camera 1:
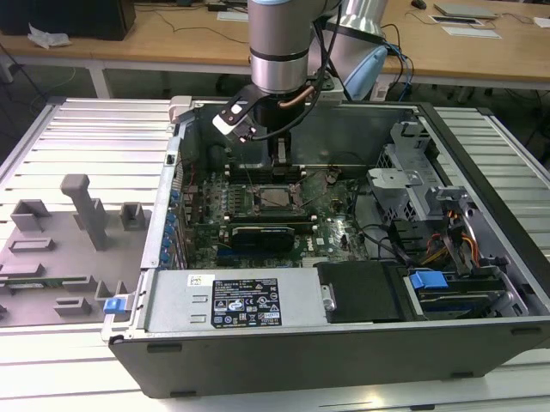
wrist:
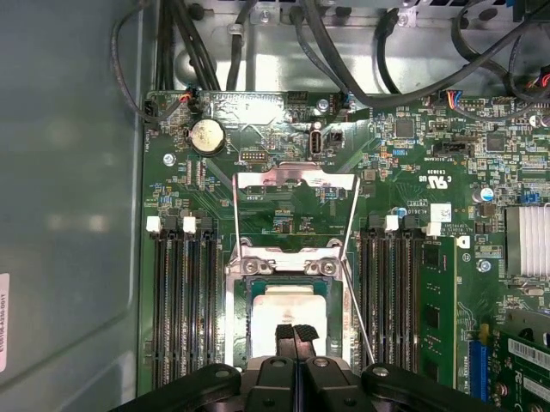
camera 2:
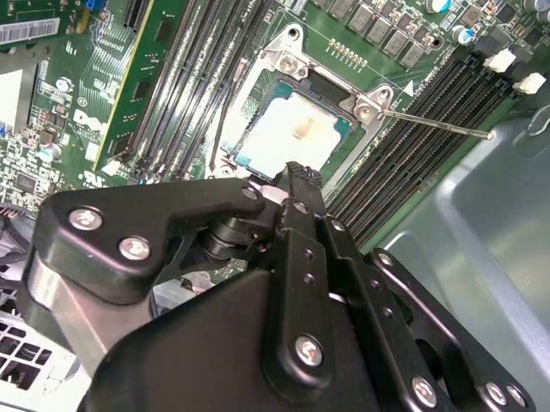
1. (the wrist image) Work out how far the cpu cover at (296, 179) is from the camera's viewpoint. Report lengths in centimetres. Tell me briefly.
20.2 centimetres.
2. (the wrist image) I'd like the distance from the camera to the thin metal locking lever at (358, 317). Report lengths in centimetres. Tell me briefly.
20.4 centimetres from the camera.
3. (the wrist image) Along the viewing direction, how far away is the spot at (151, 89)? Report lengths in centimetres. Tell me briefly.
Roughly 22.1 centimetres from the viewpoint.
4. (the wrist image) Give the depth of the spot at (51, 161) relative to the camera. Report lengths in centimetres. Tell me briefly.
Roughly 12.4 centimetres from the viewpoint.
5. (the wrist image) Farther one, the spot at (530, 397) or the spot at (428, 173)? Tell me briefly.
The spot at (428, 173) is farther.
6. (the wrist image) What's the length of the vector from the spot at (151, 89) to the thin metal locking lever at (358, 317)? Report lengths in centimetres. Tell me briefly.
Straight line: 19.5 centimetres.
